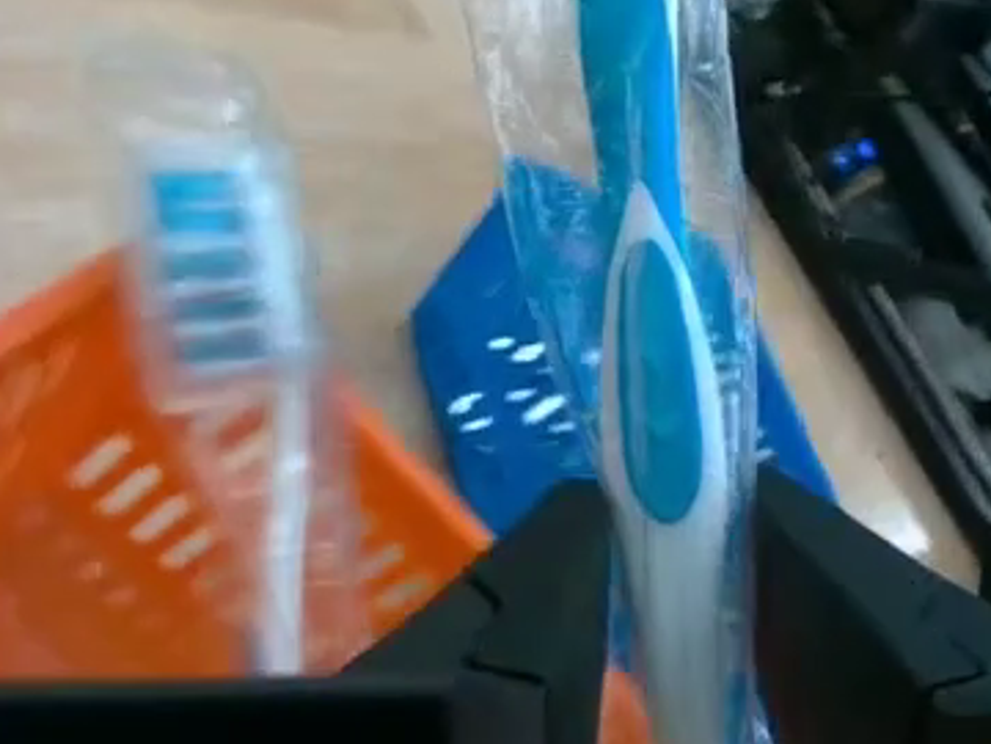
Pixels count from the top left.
Distance, please: fingertips to the wrapped toothbrush at (637, 249). Roughly is fine. Reply in plain English.
=> Straight-line range from the fingertips to the wrapped toothbrush at (637, 249): 3 cm.
